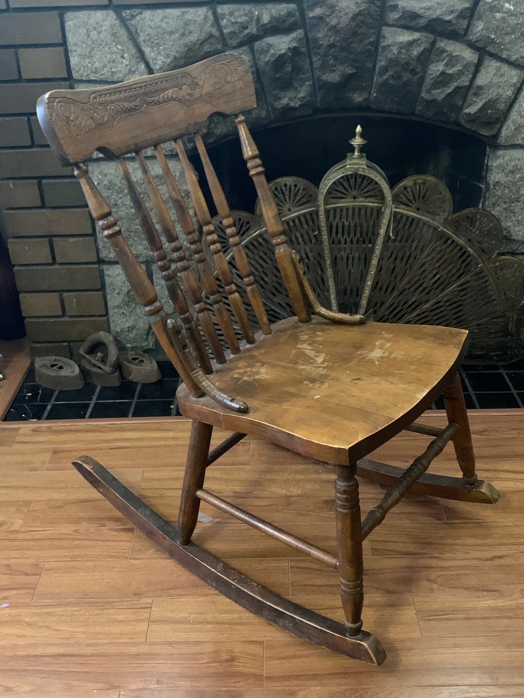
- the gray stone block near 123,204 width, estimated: 0.22 m
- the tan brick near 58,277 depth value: 2.31 m
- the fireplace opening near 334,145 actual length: 0.73 m
